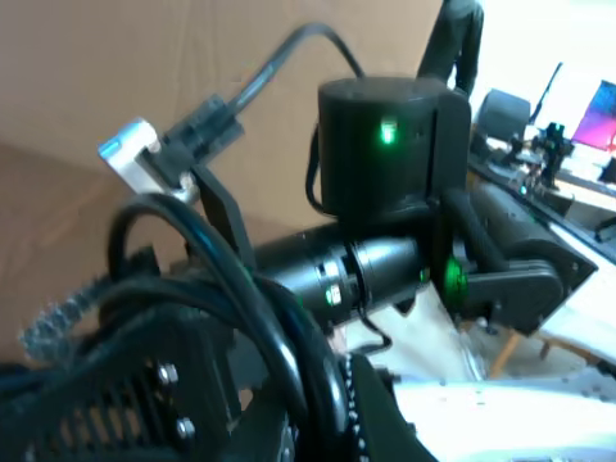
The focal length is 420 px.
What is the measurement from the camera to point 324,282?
7.86 inches

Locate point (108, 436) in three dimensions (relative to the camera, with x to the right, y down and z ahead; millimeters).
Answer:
(-64, 67, 136)

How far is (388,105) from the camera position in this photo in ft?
0.572

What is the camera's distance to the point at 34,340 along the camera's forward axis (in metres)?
0.217

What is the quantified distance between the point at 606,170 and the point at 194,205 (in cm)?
274.6

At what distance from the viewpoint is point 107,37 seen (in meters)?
0.729

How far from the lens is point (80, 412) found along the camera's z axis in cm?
13.2

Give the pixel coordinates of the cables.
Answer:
[234, 282]

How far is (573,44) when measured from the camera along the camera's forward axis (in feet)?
10.883

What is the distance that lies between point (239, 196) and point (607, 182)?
2.291 meters

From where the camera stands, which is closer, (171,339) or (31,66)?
(171,339)

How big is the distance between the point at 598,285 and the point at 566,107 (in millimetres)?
2553

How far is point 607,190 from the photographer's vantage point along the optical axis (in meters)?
2.157

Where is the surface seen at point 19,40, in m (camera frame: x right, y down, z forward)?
(-0.499, -0.330, 0.739)

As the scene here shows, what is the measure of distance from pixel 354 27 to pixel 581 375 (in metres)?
0.615

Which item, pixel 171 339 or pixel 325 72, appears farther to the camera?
pixel 325 72

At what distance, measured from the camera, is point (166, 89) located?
2.496ft

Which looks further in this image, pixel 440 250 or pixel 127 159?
pixel 440 250
